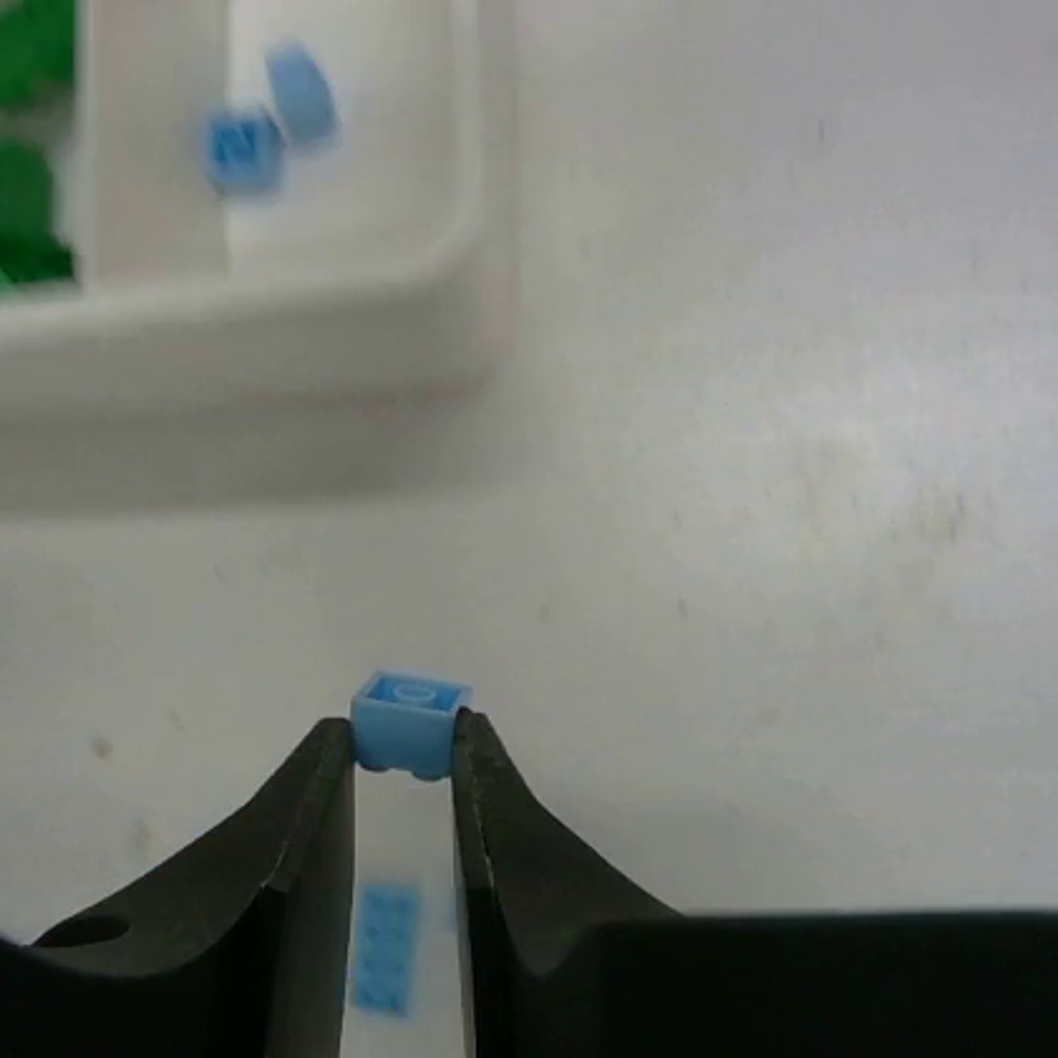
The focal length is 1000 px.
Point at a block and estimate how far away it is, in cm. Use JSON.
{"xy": [389, 908], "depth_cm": 25.3}
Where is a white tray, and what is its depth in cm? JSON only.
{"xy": [366, 278], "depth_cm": 16.3}
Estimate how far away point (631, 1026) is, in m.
0.032
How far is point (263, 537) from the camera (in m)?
0.269
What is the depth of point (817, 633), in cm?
23.2
